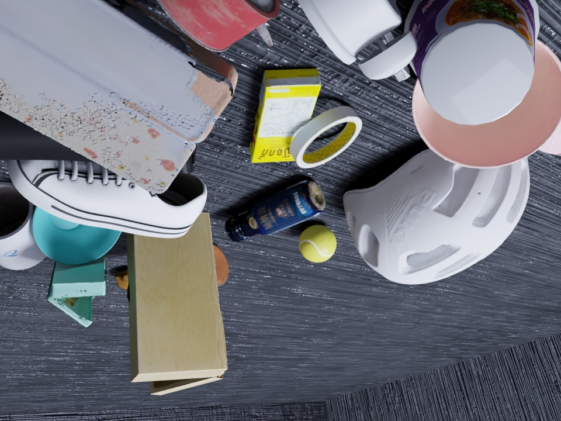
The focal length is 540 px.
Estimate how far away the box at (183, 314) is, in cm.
81.1
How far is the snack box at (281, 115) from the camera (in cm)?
63.1
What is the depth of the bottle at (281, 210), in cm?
81.5
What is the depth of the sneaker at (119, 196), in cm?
65.4
